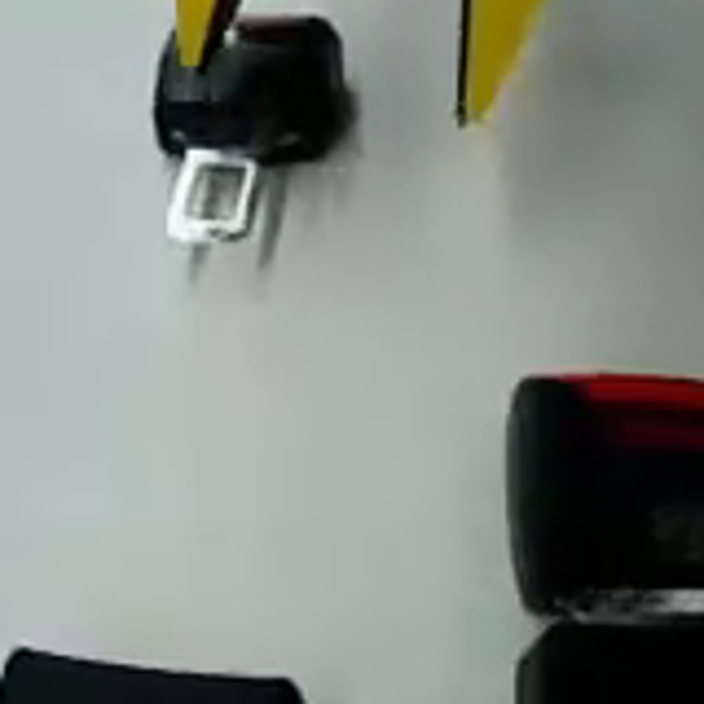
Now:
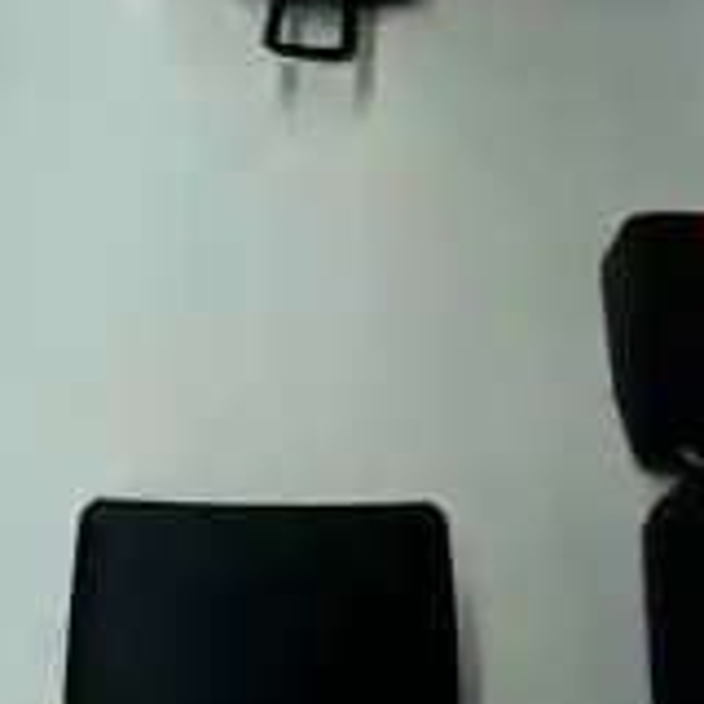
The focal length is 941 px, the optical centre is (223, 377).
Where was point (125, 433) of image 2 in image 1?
[73, 569]
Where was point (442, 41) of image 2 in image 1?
[394, 185]
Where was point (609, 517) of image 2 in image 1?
[501, 651]
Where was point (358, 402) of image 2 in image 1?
[277, 544]
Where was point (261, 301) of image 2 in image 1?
[200, 450]
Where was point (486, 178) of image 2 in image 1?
[419, 324]
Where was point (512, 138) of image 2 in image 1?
[450, 282]
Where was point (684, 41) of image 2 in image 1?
[638, 166]
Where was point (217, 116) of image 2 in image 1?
[177, 270]
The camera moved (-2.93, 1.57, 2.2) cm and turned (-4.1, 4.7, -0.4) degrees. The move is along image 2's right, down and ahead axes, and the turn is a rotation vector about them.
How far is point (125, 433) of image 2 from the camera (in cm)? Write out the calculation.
In image 1: (73, 569)
Lens distortion: small
Without the rotation = (73, 569) rotated by (4.1, -4.7, 0.4) degrees = (-6, 501)
Disparity in x = -6 − 125 = -131 px
Pixels from centre = -6 − 223 = -229 px
Depth = (focal length × move right − pixels from centre × move ahead) ÷ disparity = (941 × (-2.93) − (-229) × 2.2) ÷ (-131) = (-2757.13 − (-503.8)) ÷ (-131) = -2253.33 ÷ (-131) = 17.2 cm
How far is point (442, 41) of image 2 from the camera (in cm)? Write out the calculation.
In image 1: (394, 185)
Lens distortion: too large to triangulate
Depth ≈ 22.2 cm
